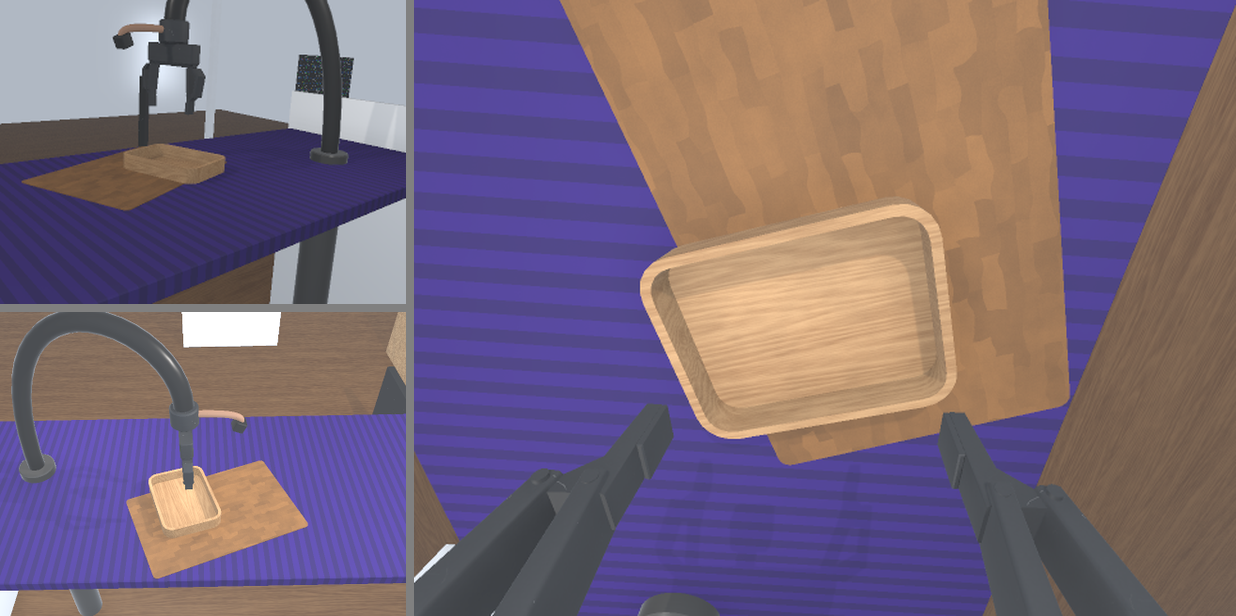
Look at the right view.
* **fingertip-to-tray distance (millimeters):** 121
